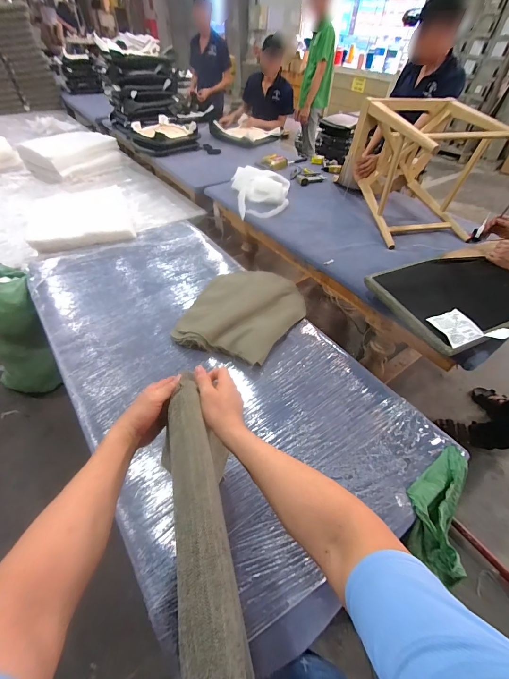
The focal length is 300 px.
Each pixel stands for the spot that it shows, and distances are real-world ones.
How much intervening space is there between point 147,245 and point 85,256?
305 mm

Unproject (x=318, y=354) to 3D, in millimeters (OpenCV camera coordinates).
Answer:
(248, 57, 1150)

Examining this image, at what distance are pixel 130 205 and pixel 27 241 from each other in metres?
0.732

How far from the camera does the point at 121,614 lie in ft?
3.554

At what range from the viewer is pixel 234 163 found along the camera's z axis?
2191mm

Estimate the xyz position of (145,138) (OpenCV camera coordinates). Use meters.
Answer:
(-0.804, -1.482, 2.199)

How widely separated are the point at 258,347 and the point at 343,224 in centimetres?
96.2

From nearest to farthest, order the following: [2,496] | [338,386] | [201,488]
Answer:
[201,488] → [338,386] → [2,496]

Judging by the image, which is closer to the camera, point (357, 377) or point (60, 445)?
point (357, 377)

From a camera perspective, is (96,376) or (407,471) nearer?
(407,471)

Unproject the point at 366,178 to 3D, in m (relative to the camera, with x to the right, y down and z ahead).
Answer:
(0.622, -0.892, 1.659)

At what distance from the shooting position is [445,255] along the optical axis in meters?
1.275

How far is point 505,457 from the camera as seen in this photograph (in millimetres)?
1514

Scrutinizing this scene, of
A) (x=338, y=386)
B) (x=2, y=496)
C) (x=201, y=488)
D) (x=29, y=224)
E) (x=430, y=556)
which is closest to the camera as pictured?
(x=201, y=488)

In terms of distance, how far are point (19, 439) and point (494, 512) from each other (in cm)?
226.5

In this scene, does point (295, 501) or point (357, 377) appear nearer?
point (295, 501)

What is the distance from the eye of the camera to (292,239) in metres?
1.447

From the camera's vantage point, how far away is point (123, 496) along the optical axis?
0.788 m

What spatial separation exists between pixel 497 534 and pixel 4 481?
2.182 metres

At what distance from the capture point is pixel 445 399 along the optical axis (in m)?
1.727

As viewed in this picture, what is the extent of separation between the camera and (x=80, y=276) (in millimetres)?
1403

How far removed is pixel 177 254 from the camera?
1578 millimetres

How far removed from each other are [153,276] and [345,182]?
48.25 inches
